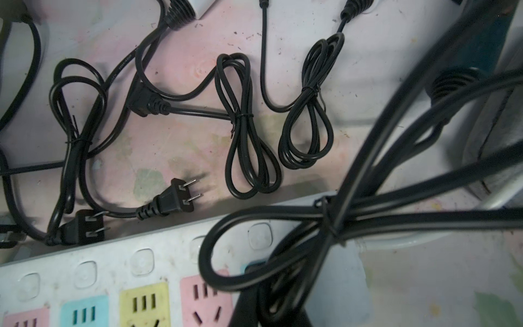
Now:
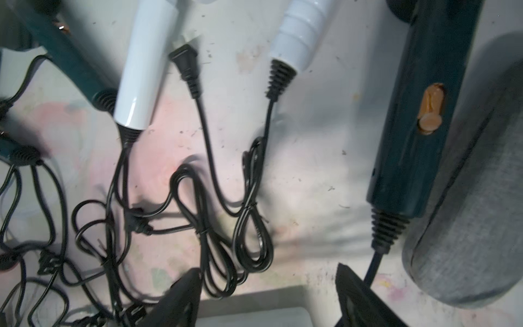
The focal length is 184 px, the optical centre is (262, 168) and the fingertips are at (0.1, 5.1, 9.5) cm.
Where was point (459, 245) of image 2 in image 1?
out of view
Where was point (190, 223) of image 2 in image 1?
[225, 110]
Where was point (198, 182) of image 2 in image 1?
[248, 71]
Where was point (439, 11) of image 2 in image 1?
out of view
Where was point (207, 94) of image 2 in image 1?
[274, 9]
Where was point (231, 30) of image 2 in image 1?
out of view
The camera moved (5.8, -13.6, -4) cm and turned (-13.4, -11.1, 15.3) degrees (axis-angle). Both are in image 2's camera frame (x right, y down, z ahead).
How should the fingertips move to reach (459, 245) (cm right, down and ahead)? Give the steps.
In image 1: out of view, so can't triangulate
Depth by eye ≈ 11.3 cm
Right of the camera ≈ 12.2 cm
Down from the camera ≈ 4.4 cm
From the fingertips = (right, down, depth) − fingertips = (12.2, 4.4, 11.3) − (0.1, 5.1, 9.5) = (12.1, -0.7, 1.8) cm
Between the fingers? no
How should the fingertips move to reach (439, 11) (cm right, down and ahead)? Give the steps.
In image 1: out of view, so can't triangulate
Depth by eye ≈ 10.3 cm
Right of the camera ≈ 9.9 cm
Down from the camera ≈ -8.2 cm
From the fingertips = (right, down, depth) − fingertips = (9.9, -8.2, 10.3) − (0.1, 5.1, 9.5) = (9.8, -13.3, 0.8) cm
Between the fingers? no
